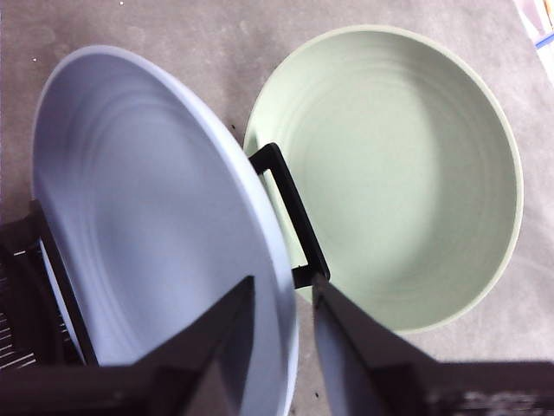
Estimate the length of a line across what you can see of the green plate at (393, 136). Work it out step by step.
Real size: about 17.9 cm
Edges: (313, 39), (483, 295)
Size in the image = sqrt((483 - 313)^2 + (295 - 39)^2) = 307 px
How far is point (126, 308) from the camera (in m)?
0.23
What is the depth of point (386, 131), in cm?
25.6
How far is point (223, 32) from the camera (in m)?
0.38
